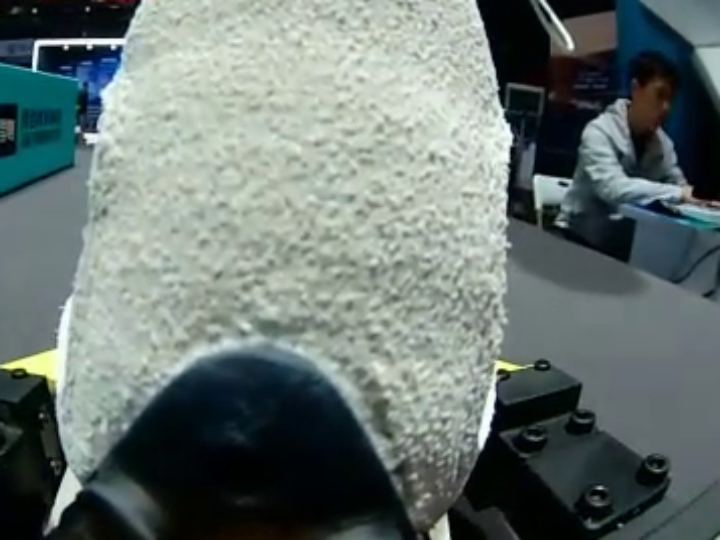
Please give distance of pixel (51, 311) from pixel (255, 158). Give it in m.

0.181 m

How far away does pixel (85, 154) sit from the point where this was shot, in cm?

Close to 66.9 cm.

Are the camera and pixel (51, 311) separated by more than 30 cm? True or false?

False

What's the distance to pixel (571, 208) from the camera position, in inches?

Depth: 59.6 in.

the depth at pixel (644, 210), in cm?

I'd estimate 101.0 cm.

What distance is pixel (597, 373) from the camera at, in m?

Estimated at 0.180 m.

